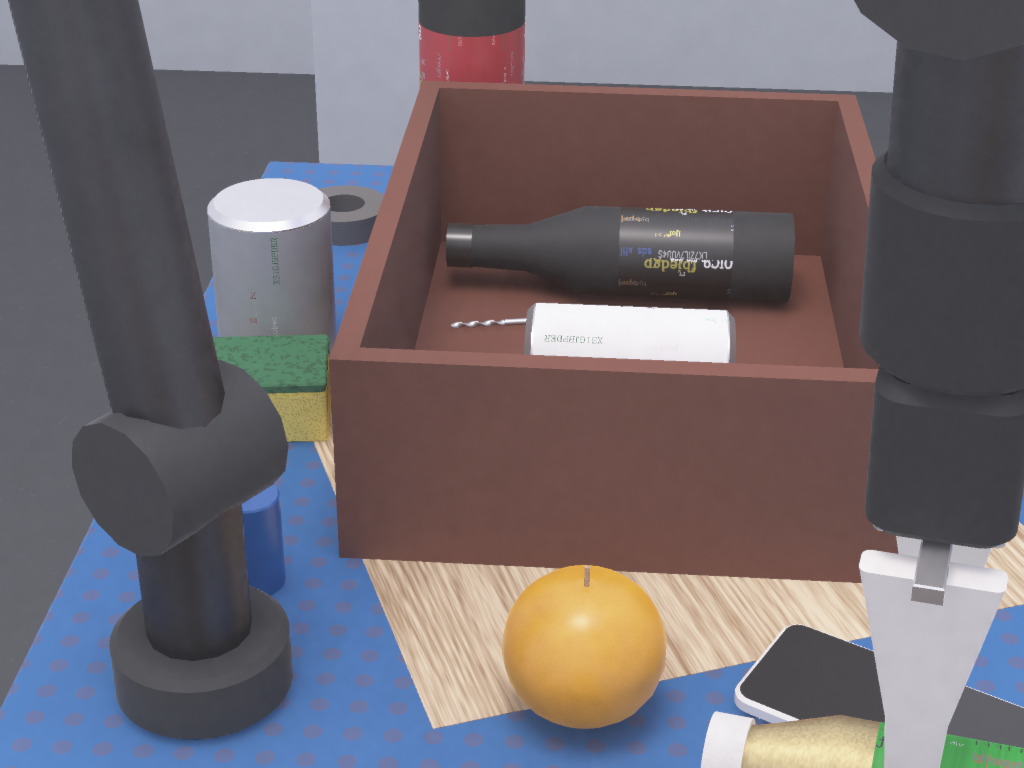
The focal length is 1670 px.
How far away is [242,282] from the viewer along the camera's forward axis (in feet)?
3.280

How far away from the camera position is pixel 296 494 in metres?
0.932

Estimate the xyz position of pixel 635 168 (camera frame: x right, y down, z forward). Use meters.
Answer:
(0.087, -0.152, 1.173)

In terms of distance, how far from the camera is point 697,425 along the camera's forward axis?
82.4 centimetres

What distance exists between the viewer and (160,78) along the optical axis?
426.2 cm

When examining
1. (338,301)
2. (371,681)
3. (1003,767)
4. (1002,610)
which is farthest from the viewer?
(338,301)

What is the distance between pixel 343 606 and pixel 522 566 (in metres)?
0.097

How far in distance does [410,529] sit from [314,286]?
0.209 metres

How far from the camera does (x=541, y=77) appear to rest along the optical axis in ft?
13.993

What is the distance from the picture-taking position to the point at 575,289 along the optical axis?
1125mm

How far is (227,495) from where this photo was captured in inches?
28.05

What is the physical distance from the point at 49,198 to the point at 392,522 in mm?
2933

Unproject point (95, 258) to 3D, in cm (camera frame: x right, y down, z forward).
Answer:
(-16.6, -5.0, 66.6)

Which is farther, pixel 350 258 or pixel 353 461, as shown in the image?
pixel 350 258

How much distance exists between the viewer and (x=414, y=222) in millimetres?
1041

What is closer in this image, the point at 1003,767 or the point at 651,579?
the point at 1003,767

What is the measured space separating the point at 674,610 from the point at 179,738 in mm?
254
